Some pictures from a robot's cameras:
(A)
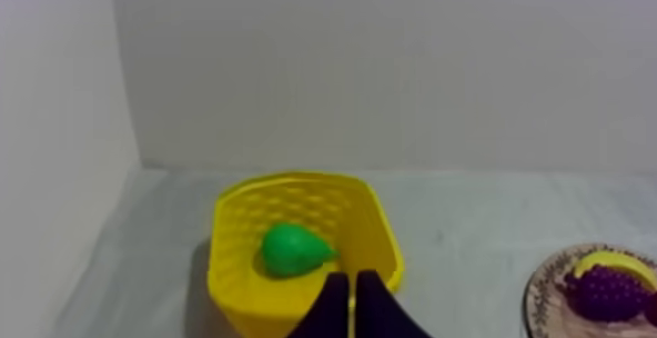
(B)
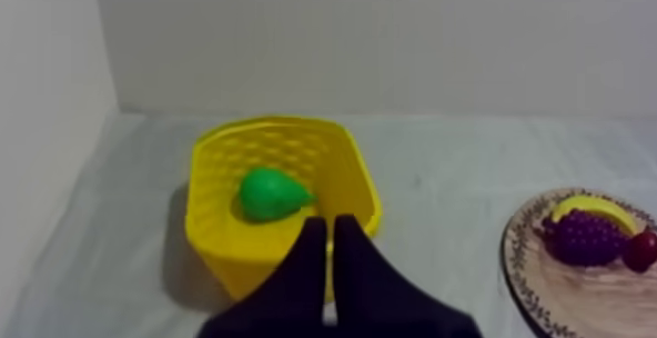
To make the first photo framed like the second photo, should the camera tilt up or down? down
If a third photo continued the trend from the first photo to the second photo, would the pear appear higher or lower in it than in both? higher
